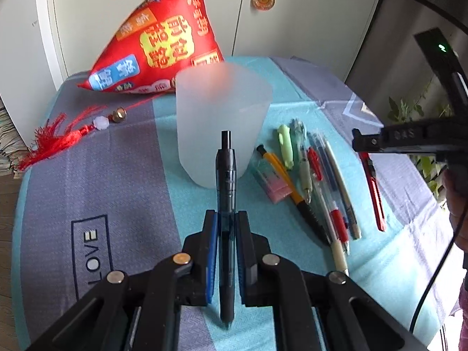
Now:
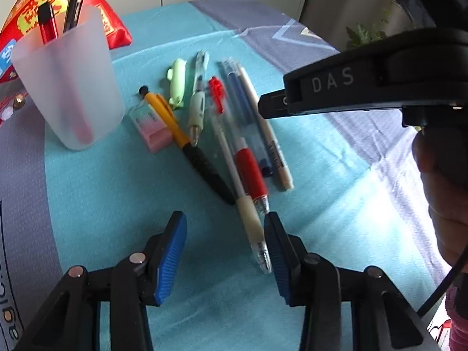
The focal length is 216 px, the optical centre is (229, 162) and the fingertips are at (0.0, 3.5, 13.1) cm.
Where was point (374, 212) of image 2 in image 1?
[403, 258]
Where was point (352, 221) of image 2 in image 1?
[390, 263]
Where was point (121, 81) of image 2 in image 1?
[241, 134]
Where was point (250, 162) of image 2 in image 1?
[339, 218]
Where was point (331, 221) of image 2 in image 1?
[378, 262]
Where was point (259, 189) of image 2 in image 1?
[344, 236]
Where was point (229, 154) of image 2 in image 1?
[327, 212]
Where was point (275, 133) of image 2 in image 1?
[351, 200]
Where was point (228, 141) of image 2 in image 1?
[326, 202]
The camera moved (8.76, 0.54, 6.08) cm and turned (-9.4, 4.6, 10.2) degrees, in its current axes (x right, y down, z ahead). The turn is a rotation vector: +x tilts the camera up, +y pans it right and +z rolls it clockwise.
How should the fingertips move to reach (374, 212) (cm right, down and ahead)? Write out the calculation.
Match in image 1: (403, 258)
Lens distortion: too large to triangulate
Estimated depth ≈ 14.2 cm
Right of the camera ≈ 11.8 cm
Down from the camera ≈ 4.0 cm
Offset = (right, down, depth) - fingertips = (11.8, 4.0, 14.2) - (0.0, 3.5, 13.1) = (11.8, 0.5, 1.1) cm
Between the fingers? no
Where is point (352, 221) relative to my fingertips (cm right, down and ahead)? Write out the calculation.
Match in image 1: (390, 263)
Lens distortion: too large to triangulate
Estimated depth ≈ 13.7 cm
Right of the camera ≈ 9.1 cm
Down from the camera ≈ 4.3 cm
Offset = (right, down, depth) - fingertips = (9.1, 4.3, 13.7) - (0.0, 3.5, 13.1) = (9.1, 0.8, 0.6) cm
Between the fingers? no
